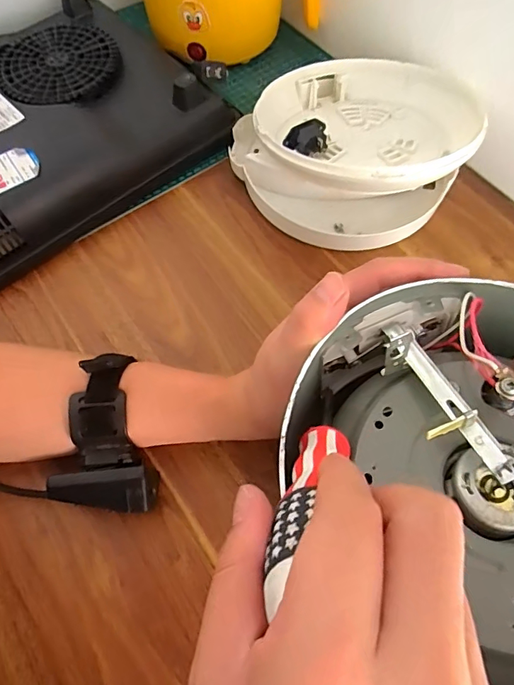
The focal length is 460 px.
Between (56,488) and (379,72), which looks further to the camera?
(379,72)

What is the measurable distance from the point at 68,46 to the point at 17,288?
26.9 centimetres

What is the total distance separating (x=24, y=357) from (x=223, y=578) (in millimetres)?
228

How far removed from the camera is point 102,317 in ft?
1.342

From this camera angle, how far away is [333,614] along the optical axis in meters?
0.115

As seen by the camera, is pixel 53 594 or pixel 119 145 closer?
pixel 53 594

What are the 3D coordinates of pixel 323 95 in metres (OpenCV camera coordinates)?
(0.073, -0.273, 0.509)

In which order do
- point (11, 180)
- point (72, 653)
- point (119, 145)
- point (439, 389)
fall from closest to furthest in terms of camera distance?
point (439, 389)
point (72, 653)
point (11, 180)
point (119, 145)

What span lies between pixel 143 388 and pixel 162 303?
0.126m

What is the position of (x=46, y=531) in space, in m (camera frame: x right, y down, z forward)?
(-0.151, 0.136, 0.332)

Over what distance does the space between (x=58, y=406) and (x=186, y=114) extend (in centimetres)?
31.7

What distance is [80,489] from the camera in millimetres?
311

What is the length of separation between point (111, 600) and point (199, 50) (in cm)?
55.5

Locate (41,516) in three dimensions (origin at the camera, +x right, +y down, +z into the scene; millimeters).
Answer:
(-157, 127, 336)

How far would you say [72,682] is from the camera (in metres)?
0.291

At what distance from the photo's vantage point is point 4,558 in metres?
0.324

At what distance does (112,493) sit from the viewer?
12.13 inches

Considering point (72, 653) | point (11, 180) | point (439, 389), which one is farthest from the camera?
point (11, 180)

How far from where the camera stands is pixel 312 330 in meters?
0.239

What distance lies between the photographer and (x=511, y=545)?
20.7 cm

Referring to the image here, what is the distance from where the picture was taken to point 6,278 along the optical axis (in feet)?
1.385

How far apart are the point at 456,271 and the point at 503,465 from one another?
109 mm
